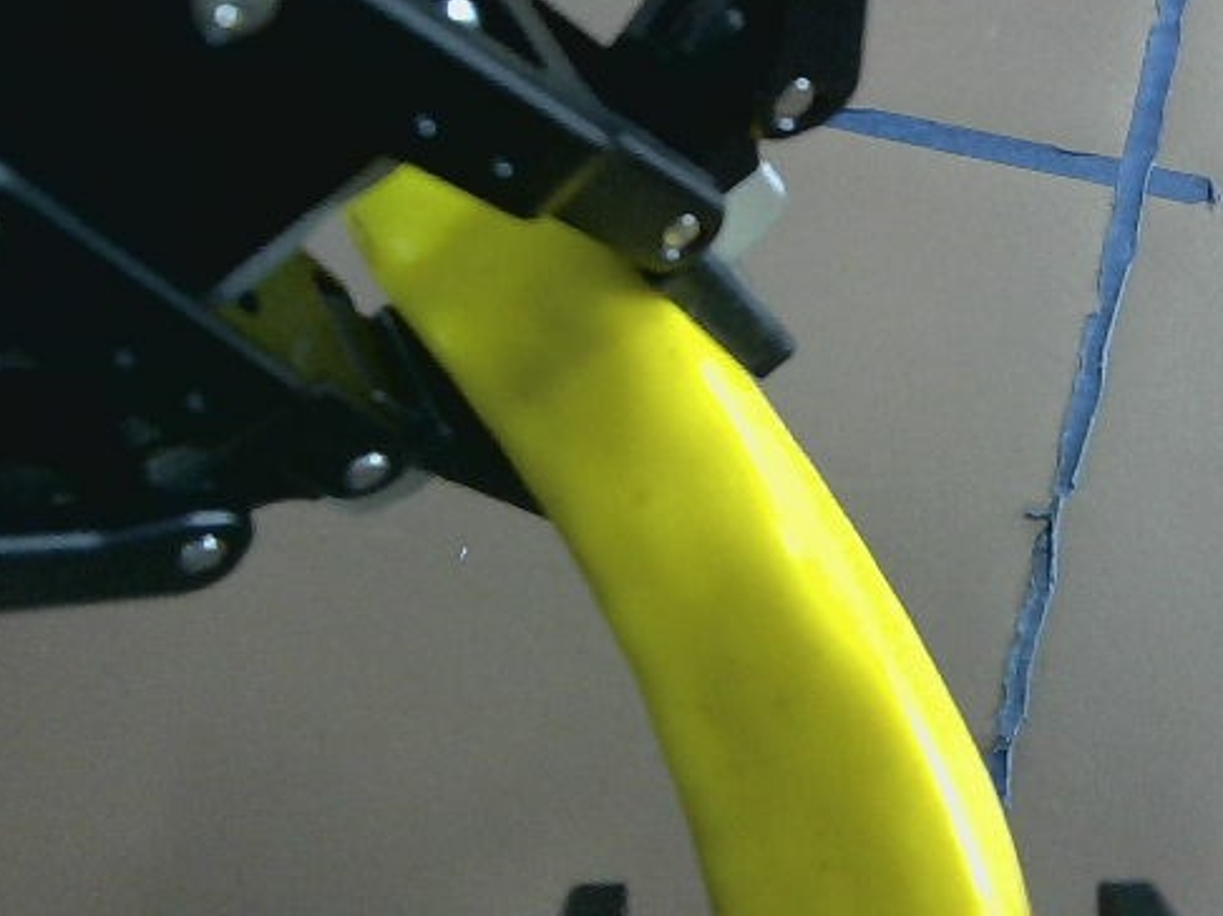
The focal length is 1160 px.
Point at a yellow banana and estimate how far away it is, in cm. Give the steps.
Pixel: (814, 738)
Edge pixels: (600, 602), (822, 483)
Size in the image = sqrt((822 - 600)^2 + (602 - 483)^2) = 252 px
True size ≈ 3.0 cm
Depth = focal length * true size / size in the image = 1160 * 3.0 / 252 = 13.8 cm
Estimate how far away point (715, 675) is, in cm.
13.0
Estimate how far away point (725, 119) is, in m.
0.122
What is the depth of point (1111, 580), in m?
0.313
